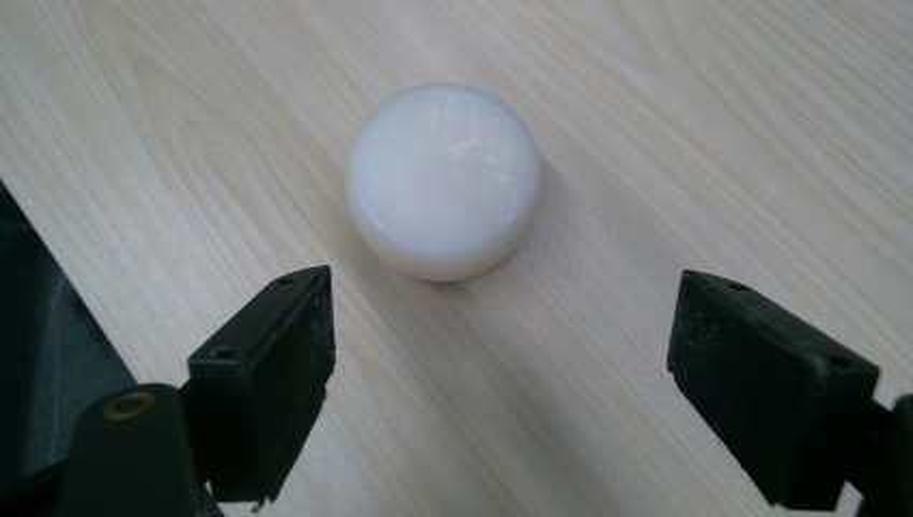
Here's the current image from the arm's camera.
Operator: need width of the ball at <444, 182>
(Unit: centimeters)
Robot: 6.3
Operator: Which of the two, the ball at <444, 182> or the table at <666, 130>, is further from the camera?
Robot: table
